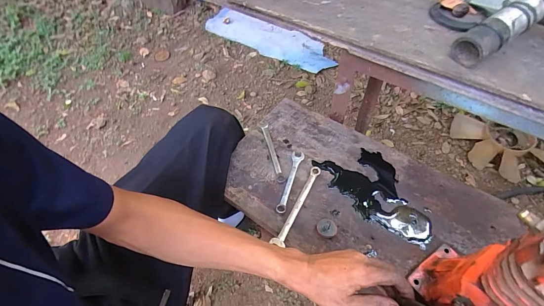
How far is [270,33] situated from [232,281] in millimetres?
1286

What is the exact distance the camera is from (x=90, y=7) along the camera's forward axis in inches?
63.57

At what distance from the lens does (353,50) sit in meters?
0.507

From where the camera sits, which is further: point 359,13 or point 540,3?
point 359,13

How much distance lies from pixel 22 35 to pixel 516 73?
6.662 ft

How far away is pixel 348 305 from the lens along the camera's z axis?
0.332 m

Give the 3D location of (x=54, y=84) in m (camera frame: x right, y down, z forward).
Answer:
(-1.007, -0.317, 1.289)

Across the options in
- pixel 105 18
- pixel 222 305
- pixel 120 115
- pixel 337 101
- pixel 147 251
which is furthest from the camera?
pixel 105 18

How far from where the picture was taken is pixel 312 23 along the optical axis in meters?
0.520

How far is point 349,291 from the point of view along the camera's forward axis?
1.082ft

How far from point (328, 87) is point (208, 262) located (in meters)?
1.192

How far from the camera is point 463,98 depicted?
0.451 m

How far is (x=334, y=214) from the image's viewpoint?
0.502 meters

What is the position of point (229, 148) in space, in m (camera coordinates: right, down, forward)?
(-0.080, -0.009, 0.517)

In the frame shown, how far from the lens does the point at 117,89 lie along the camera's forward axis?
51.74 inches

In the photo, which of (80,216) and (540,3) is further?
(540,3)

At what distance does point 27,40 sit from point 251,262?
1.795 meters

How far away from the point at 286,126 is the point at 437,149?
2.725 feet

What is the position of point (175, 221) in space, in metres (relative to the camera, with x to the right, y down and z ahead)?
(-0.125, 0.088, 0.359)

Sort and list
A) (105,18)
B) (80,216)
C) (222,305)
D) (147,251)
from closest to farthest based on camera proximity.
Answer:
(80,216) < (147,251) < (222,305) < (105,18)

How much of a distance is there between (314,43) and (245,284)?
4.145 feet

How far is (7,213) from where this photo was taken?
0.235m

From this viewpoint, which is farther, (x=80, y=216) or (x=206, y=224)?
(x=206, y=224)
